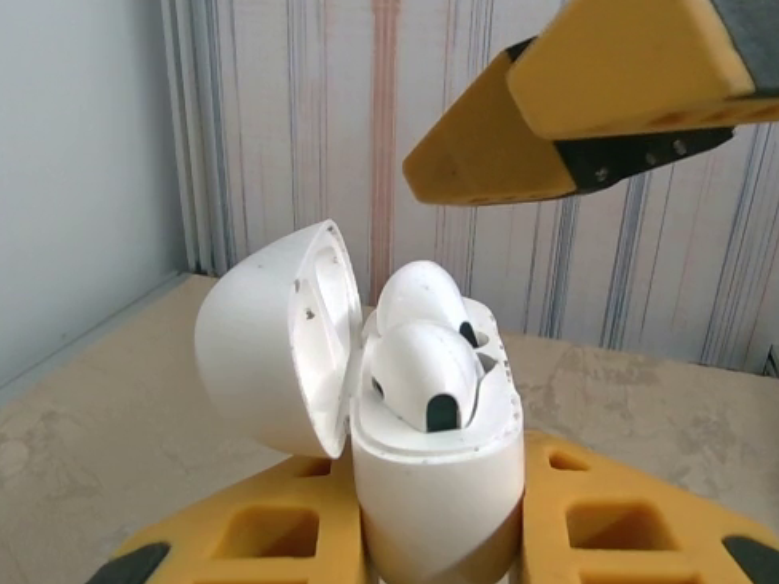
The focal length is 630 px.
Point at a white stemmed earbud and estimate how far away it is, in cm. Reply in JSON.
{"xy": [425, 369], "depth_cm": 7.3}
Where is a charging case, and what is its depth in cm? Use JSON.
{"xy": [286, 342], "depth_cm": 7.5}
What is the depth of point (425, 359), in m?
0.07
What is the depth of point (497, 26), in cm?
67.7
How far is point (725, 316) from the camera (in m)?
0.72
